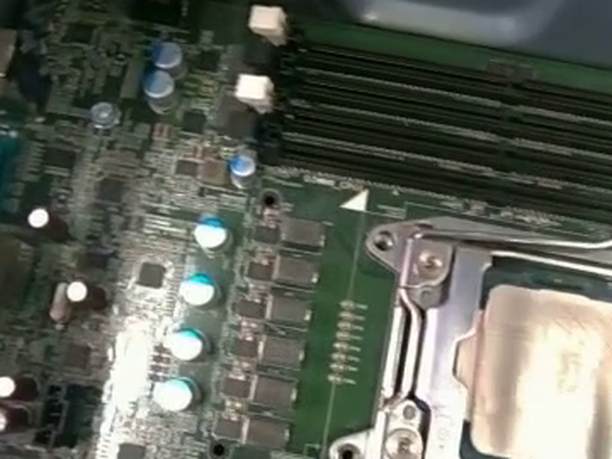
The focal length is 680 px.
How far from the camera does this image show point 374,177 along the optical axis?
183 millimetres

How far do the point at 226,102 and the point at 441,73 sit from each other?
2.38 inches

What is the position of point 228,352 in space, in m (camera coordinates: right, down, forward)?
(-0.020, 0.031, 0.172)

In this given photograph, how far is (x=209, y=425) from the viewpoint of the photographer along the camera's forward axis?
0.169 meters

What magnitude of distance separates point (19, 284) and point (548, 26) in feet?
0.500

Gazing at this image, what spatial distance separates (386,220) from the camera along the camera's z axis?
18.1cm

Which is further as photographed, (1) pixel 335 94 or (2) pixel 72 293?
(1) pixel 335 94

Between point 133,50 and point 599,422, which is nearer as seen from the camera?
point 599,422

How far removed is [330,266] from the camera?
178mm

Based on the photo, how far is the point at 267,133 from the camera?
0.574ft

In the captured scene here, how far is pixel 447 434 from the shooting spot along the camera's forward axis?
0.163 metres

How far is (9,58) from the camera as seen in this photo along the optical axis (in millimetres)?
166

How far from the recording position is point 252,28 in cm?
17.8

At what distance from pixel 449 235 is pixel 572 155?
4.2 cm

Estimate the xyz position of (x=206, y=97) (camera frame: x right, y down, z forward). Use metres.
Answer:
(-0.028, -0.037, 0.189)

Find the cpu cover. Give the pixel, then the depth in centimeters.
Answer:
(436, 337), 16.9 centimeters
